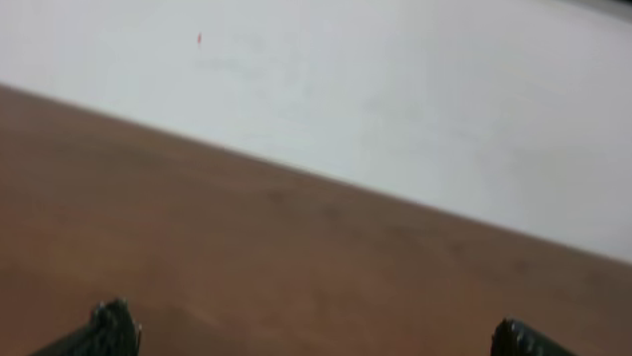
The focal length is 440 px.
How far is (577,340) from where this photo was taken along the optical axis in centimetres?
55.6

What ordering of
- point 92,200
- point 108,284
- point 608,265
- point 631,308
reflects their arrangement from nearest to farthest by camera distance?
point 108,284, point 92,200, point 631,308, point 608,265

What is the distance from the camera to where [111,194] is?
1.807 feet

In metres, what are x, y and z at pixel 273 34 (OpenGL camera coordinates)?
(-0.062, 0.209, -0.636)

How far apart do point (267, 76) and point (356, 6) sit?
0.165 metres

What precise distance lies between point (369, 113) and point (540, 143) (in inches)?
10.86

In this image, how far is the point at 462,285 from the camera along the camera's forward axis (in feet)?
1.943

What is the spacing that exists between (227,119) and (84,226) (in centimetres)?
28.7

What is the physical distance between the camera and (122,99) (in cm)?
70.2

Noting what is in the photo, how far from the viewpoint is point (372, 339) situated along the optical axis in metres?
0.468

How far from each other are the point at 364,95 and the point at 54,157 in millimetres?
449

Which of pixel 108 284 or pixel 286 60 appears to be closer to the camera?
pixel 108 284

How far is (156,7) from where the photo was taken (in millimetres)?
629

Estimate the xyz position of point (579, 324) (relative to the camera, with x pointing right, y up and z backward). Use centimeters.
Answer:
(36.0, -20.1, -58.7)

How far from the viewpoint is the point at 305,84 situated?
0.669 m

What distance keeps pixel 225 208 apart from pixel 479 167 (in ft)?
1.356

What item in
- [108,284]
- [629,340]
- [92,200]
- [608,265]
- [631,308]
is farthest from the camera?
[608,265]

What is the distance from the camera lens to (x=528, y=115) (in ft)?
2.188

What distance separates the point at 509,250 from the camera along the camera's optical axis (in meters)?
0.701

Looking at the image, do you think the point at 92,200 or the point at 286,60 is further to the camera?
the point at 286,60

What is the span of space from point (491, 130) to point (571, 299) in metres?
0.277

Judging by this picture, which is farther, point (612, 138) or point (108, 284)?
point (612, 138)

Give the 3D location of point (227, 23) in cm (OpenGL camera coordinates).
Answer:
(-12.8, 22.4, -63.3)
